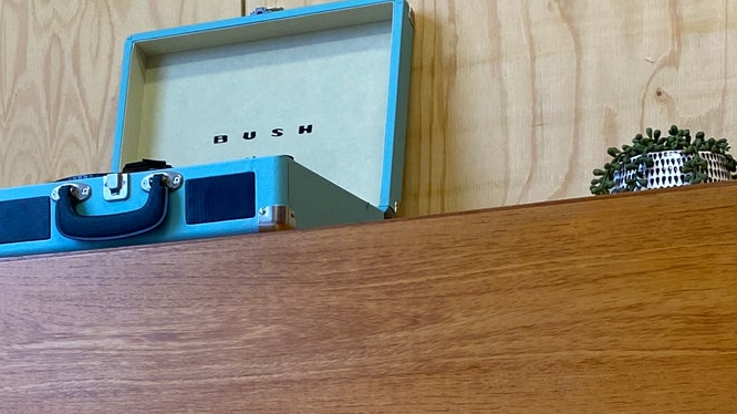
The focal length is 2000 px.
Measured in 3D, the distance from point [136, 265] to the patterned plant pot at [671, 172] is 0.54 m.
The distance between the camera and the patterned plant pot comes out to 1.97 m.
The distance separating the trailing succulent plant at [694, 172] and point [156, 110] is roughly 0.75 m.
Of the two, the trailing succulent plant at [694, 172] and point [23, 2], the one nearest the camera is the trailing succulent plant at [694, 172].
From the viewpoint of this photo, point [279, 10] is 2.36 m away.
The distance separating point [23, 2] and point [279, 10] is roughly 0.38 m.
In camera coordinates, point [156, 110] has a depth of 2.44 m.
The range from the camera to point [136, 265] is 2.00 m.
